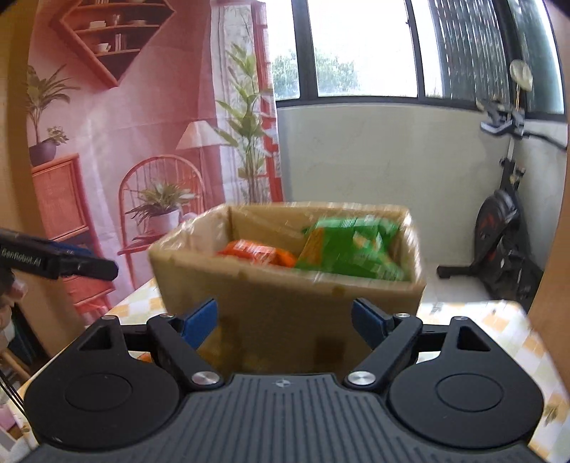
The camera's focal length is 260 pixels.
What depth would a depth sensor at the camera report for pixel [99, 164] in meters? Somewhere near 0.829 m.
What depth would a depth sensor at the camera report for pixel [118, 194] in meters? Somewhere near 0.917 m.
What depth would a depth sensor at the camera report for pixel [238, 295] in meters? Somewhere near 0.250 m.
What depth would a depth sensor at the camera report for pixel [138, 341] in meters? Somewhere near 0.082 m.
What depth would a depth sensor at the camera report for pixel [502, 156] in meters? Somewhere near 1.164 m.
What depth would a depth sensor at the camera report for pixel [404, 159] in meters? Somewhere near 1.433 m.
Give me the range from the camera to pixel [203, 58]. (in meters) Approximately 1.011 m.
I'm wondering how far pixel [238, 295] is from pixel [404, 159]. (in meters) roughly 1.508 m
